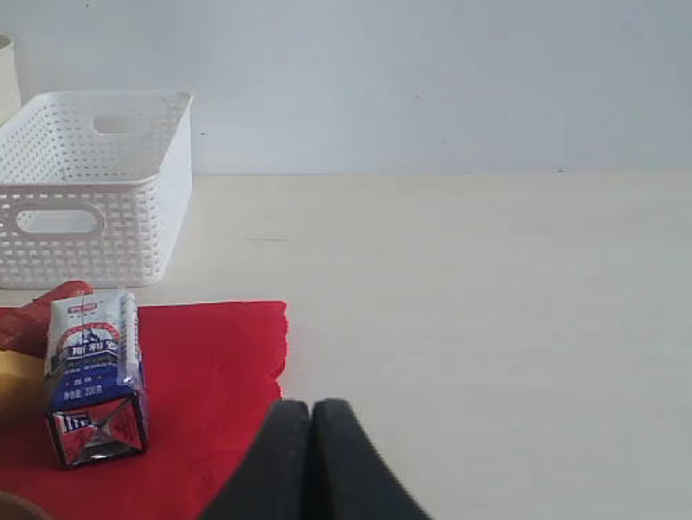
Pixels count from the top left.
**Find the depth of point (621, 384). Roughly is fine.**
43 cm.

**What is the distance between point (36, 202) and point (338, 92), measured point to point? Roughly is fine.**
31 cm.

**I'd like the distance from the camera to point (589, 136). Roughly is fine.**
68 cm.

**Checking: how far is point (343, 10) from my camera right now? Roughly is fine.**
61 cm.

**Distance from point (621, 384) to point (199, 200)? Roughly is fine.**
40 cm.

